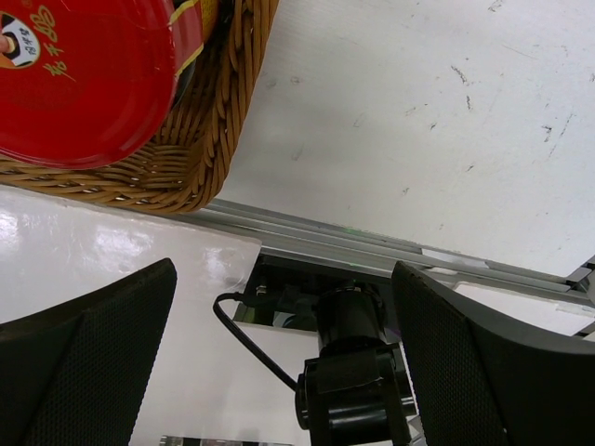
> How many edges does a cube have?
Twelve edges
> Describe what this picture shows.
A view from a gripper shows a woven basket with a shiny red item in it at the top left, a scuffed white surface beside it, and a black mechanical part with a cable at the bottom, between two dark gripper fingers.
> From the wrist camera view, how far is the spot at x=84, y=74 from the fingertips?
about 9.5 centimetres
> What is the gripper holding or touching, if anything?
The gripper is not holding anything that can be seen.
